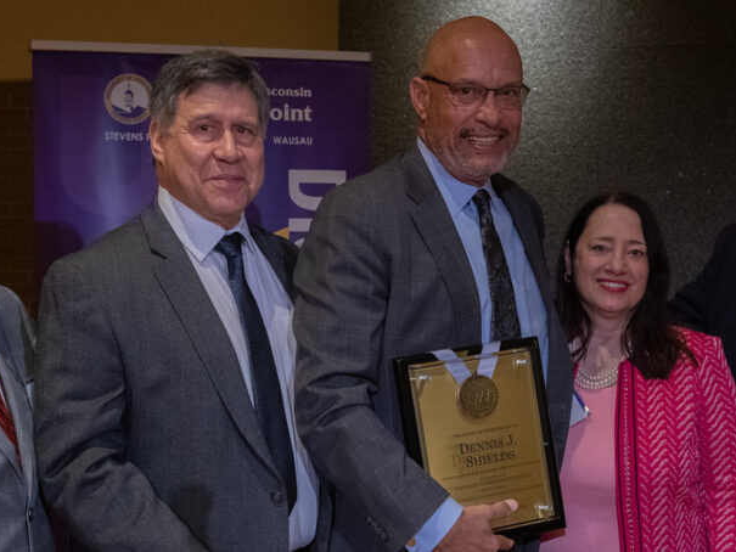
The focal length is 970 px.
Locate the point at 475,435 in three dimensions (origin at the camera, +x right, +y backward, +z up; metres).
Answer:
(0.24, -2.15, -0.36)

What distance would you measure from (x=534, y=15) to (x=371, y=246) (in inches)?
135

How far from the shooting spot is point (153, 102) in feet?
7.86

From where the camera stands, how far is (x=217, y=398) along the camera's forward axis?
7.04 ft

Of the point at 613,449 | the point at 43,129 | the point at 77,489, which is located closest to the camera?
the point at 77,489

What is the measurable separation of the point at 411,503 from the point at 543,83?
3.66 metres

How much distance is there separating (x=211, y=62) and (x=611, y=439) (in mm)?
1399

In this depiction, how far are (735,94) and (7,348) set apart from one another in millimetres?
4034

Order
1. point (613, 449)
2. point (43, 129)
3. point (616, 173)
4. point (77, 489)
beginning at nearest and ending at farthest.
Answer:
1. point (77, 489)
2. point (613, 449)
3. point (43, 129)
4. point (616, 173)

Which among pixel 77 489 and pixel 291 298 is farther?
pixel 291 298

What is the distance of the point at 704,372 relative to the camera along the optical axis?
257 centimetres

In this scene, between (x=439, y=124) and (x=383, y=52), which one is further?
(x=383, y=52)

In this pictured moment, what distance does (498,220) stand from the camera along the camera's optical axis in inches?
98.0

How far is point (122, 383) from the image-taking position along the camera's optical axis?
2127mm

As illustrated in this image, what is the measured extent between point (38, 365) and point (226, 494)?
508 mm

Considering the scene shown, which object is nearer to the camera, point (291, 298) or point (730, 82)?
point (291, 298)

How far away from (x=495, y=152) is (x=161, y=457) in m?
1.07

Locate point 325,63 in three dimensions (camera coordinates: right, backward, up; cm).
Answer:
(-20, -451, 99)

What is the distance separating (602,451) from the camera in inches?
98.6

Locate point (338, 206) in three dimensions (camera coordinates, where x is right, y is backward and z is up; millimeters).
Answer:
(-68, -2239, 162)

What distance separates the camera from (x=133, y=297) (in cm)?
214

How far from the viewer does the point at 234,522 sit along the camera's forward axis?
84.2 inches

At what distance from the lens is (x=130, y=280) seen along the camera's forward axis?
2160mm
